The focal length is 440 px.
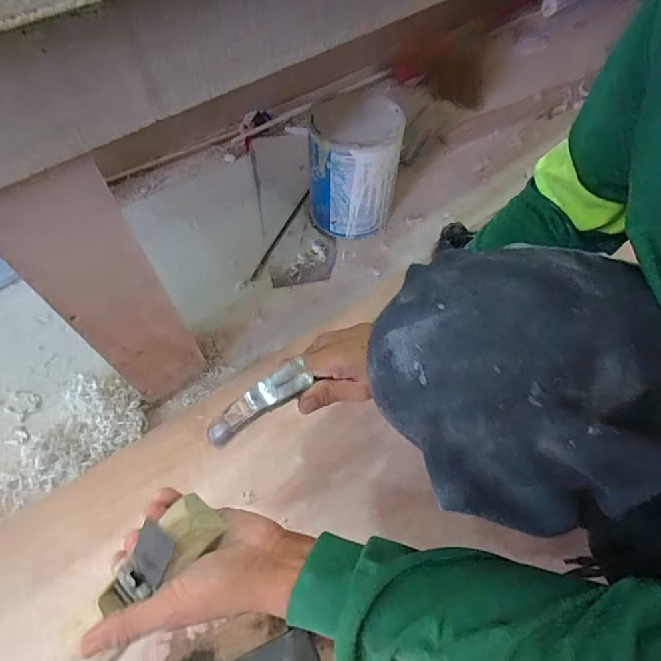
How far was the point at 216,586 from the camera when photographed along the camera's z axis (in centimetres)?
32.4

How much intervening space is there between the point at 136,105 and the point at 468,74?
1242mm

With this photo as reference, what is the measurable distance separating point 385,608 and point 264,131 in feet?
3.301

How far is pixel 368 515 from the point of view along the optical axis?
0.582 metres

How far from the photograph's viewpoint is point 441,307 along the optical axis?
0.791 feet

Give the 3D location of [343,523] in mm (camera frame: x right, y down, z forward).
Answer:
(17, 255, 576)

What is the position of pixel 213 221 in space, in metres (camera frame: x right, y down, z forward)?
(-0.238, -0.221, 0.886)

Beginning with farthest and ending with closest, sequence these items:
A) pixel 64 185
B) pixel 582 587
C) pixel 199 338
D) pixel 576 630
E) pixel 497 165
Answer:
pixel 497 165 > pixel 199 338 > pixel 64 185 > pixel 582 587 > pixel 576 630

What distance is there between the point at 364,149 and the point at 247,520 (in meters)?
0.572

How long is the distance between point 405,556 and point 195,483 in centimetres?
36.0

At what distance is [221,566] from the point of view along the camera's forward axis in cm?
33.1

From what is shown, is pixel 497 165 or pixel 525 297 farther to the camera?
pixel 497 165

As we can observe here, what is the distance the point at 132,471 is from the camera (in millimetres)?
606

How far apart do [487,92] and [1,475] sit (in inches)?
58.24

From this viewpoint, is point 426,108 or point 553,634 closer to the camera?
point 553,634

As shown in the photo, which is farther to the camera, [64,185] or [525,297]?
[64,185]

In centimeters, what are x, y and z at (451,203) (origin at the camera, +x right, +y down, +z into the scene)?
(25.3, -26.7, 91.5)

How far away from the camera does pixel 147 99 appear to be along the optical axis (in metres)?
0.306

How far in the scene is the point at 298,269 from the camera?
0.822 metres

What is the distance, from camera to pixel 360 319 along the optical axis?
0.764 meters

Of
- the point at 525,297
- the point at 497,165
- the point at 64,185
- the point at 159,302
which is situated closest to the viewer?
the point at 525,297

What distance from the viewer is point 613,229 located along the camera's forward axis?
1.412 ft

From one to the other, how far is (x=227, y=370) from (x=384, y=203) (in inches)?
16.54
